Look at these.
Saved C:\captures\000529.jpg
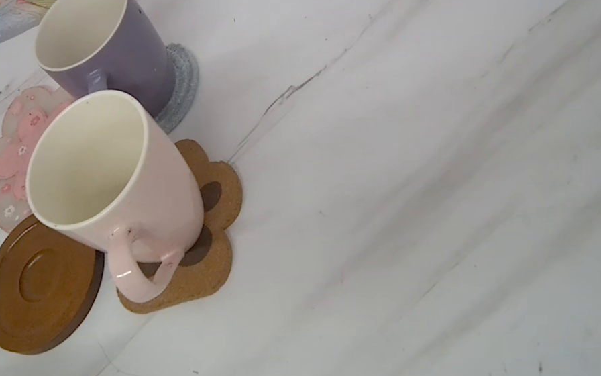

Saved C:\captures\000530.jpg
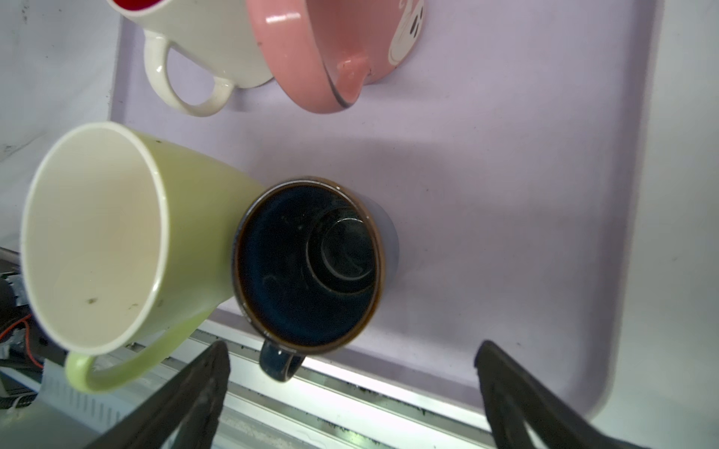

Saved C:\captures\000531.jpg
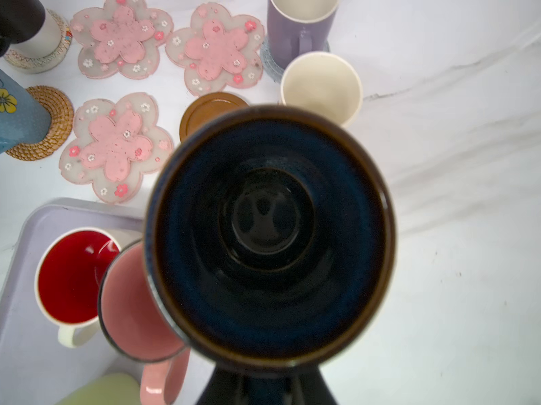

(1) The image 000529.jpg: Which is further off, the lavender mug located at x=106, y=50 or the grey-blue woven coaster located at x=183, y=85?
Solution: the grey-blue woven coaster
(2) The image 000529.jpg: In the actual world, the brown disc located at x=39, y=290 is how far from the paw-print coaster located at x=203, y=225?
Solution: 14.4 centimetres
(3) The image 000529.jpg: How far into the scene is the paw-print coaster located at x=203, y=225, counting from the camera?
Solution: 31.5 centimetres
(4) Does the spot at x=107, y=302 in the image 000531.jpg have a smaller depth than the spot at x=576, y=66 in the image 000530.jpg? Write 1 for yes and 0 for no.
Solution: 0
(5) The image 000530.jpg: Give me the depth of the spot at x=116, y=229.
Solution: 13.0 centimetres
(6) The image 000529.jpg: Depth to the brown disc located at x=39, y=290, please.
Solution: 33.0 centimetres
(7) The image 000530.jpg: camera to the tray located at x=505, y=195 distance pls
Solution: 14.6 centimetres
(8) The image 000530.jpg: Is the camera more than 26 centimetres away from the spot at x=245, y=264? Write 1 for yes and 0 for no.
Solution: 0
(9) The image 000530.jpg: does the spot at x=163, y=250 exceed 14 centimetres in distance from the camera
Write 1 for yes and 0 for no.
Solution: 0
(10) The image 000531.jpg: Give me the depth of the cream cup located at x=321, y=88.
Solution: 25.6 centimetres
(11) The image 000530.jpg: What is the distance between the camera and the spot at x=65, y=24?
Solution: 27.2 centimetres
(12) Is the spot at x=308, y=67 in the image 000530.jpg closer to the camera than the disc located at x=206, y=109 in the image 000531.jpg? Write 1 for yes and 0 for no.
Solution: 1
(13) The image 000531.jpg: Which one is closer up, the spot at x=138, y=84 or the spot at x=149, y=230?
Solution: the spot at x=149, y=230
